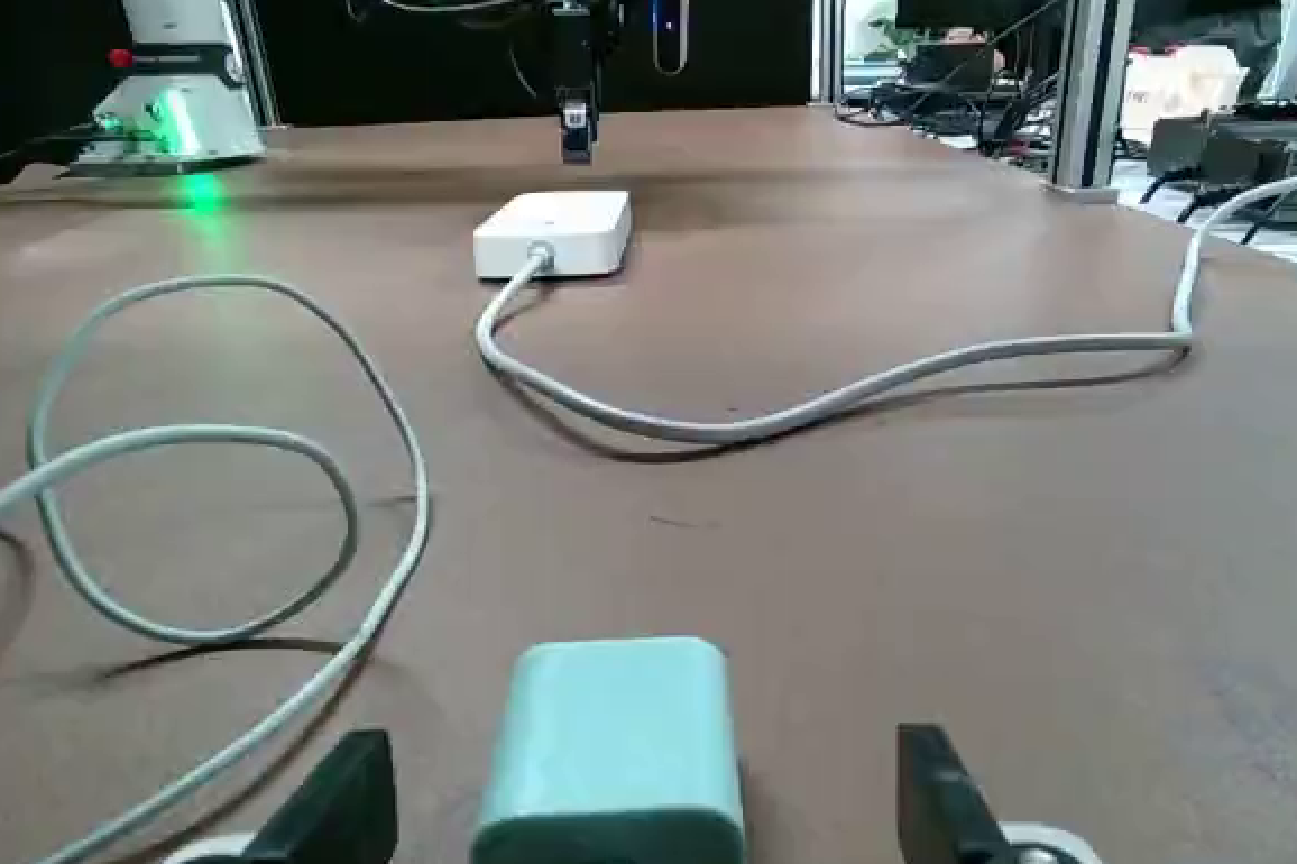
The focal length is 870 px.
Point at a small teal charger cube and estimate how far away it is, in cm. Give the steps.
Position in the image: (609, 770)
Opposite edges: (484, 797), (739, 784)
Apparent span = sqrt((739 - 484)^2 + (797 - 784)^2) = 255 px
Actual span: about 4.0 cm
Distance from the camera = focal length * actual span / apparent span = 870 * 4.0 / 255 = 13.6 cm
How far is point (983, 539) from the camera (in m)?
0.244
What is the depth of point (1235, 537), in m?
0.241
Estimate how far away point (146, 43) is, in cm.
107.4
